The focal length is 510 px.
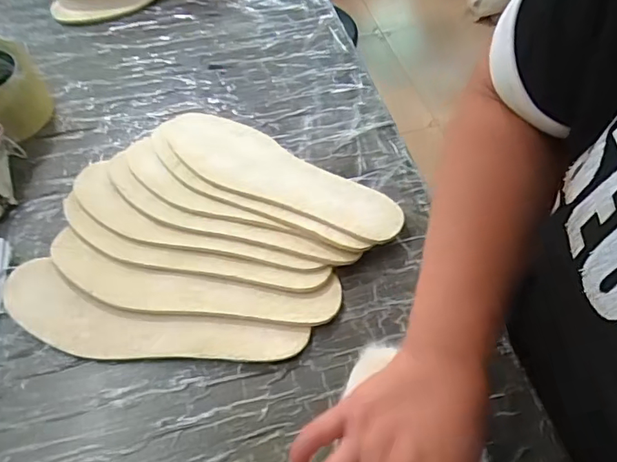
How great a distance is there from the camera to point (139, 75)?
2.034 ft

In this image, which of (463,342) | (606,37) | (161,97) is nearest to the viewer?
(606,37)

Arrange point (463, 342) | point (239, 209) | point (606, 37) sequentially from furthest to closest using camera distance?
point (239, 209) > point (463, 342) > point (606, 37)

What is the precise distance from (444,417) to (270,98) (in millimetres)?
419

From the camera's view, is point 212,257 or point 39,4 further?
point 39,4

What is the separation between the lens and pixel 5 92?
1.700 ft

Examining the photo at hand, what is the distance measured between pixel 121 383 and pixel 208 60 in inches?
15.72

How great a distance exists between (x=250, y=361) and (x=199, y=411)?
5.6cm

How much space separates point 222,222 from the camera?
48.5 centimetres

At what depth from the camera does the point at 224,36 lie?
2.168 feet

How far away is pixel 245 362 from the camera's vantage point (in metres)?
0.43

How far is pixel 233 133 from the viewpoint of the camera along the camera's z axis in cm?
55.9

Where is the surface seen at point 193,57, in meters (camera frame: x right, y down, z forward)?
(-0.144, -0.217, 0.638)

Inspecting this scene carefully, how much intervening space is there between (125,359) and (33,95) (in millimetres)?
318

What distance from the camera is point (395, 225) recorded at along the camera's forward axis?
18.94 inches

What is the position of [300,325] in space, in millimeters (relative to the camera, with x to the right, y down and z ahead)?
(-7, 81, 439)

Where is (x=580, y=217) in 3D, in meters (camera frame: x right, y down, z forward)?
(0.143, -0.007, 0.268)

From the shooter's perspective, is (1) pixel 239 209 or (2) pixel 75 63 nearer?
(1) pixel 239 209

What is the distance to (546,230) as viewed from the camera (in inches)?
13.46

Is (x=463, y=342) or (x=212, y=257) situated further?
(x=212, y=257)

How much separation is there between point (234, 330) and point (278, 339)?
3.9 cm

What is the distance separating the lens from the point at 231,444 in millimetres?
399

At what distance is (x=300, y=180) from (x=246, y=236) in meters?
0.08
